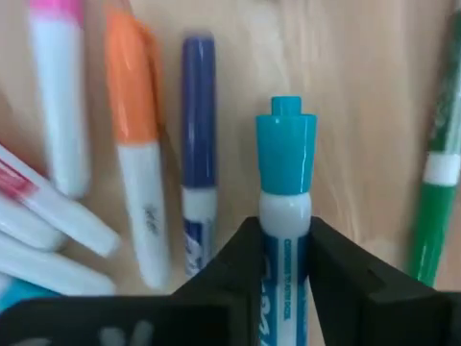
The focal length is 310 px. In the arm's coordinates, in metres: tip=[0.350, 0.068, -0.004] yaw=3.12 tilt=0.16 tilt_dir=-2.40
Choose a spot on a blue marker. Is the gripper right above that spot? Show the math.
Blue marker: pixel (197, 159)
Where the gripper would land: (283, 227)
Error right in the image ≈ -0.029 m
Error up in the image ≈ 0.025 m
Image right, in the arm's axes = (cos(yaw), sin(yaw)) = (cos(3.12), sin(3.12)) = (-1.000, 0.022)
Image up, in the arm's axes = (-sin(yaw), cos(yaw)) = (-0.022, -1.000)
Move = error right × image right + error up × image up = -0.029 × (-1.000, 0.022) + 0.025 × (-0.022, -1.000) = (0.028, -0.026) m
Goal = tip + move = (0.350, 0.068) + (0.028, -0.026) = (0.378, 0.042) m
Length of the move = √(0.028² + (-0.026)²) = 0.038 m
Lined up (within 0.02 m)? 0.038 ≥ 0.02, so no
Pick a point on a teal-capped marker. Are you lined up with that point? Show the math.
Teal-capped marker: pixel (284, 183)
Where the gripper would land: (283, 227)
Error right in the image ≈ -0.003 m
Error up in the image ≈ 0.021 m
Image right, in the arm's axes = (cos(yaw), sin(yaw)) = (cos(3.12), sin(3.12)) = (-1.000, 0.022)
Image up, in the arm's axes = (-sin(yaw), cos(yaw)) = (-0.022, -1.000)
Move = error right × image right + error up × image up = -0.003 × (-1.000, 0.022) + 0.021 × (-0.022, -1.000) = (0.003, -0.021) m
Goal = tip + move = (0.350, 0.068) + (0.003, -0.021) = (0.353, 0.047) m
Length of the move = √(0.003² + (-0.021)²) = 0.021 m
Lined up (within 0.02 m)? 0.021 ≥ 0.02, so no
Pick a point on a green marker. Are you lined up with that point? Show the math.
Green marker: pixel (447, 163)
Where the gripper would land: (283, 227)
Error right in the image ≈ 0.059 m
Error up in the image ≈ 0.021 m
Image right, in the arm's axes = (cos(yaw), sin(yaw)) = (cos(3.12), sin(3.12)) = (-1.000, 0.022)
Image up, in the arm's axes = (-sin(yaw), cos(yaw)) = (-0.022, -1.000)
Move = error right × image right + error up × image up = 0.059 × (-1.000, 0.022) + 0.021 × (-0.022, -1.000) = (-0.059, -0.020) m
Goal = tip + move = (0.350, 0.068) + (-0.059, -0.020) = (0.291, 0.048) m
Length of the move = √((-0.059)² + (-0.020)²) = 0.062 m
Lined up (within 0.02 m)? 0.062 ≥ 0.02, so no
